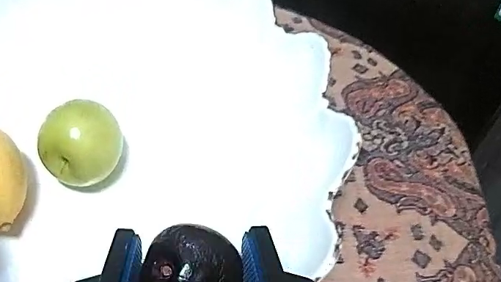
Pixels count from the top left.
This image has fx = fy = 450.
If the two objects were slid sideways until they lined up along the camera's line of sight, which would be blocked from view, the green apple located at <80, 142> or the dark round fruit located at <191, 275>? the green apple
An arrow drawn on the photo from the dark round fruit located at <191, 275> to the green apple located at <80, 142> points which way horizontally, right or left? left
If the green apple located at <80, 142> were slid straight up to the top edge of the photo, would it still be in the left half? yes
